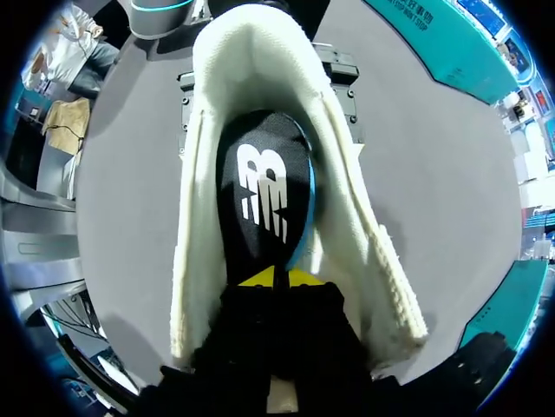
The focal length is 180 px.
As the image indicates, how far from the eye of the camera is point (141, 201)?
15.5 cm

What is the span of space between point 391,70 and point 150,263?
376mm

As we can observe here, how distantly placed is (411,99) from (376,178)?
0.13 m

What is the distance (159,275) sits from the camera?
0.15 m

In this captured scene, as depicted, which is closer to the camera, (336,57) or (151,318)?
(336,57)

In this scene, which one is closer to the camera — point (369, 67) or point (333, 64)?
point (333, 64)

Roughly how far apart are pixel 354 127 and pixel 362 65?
0.14 metres

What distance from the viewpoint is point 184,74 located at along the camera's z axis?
0.10 meters

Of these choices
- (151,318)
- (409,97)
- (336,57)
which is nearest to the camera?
(336,57)

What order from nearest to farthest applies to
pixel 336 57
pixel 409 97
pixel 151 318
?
pixel 336 57
pixel 151 318
pixel 409 97

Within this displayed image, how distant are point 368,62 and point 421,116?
0.10 metres

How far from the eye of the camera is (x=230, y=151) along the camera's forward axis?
107mm

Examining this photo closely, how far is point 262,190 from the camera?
0.348ft

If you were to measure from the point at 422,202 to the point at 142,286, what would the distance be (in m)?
0.32

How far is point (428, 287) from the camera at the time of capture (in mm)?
139

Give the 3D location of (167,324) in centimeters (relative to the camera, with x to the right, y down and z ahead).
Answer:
(-12.6, 13.7, 13.9)

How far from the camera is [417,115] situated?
6.38 inches

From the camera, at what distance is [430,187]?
152mm

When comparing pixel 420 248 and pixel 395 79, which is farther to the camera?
pixel 395 79

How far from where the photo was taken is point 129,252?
149mm

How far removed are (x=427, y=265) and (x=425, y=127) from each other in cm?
16.1

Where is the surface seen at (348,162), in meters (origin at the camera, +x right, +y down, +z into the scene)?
(0.025, -0.014, 0.066)

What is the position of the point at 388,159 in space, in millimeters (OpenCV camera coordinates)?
(105, -40, 156)
